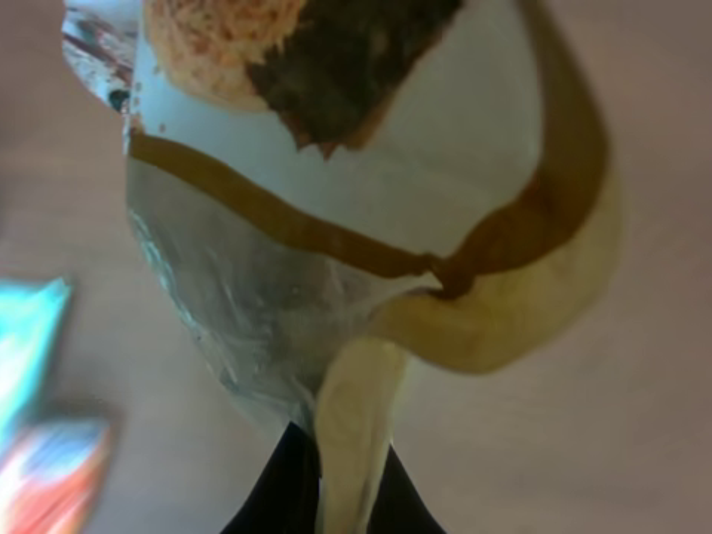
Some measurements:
which farther point 574,260 or point 98,430: point 574,260
closest to lens, point 103,135 or point 552,95: point 103,135
range to point 536,64: 15.3 inches
3D distance between point 98,430 and point 536,64: 16.3 inches
camera range to point 708,39: 16.9 inches
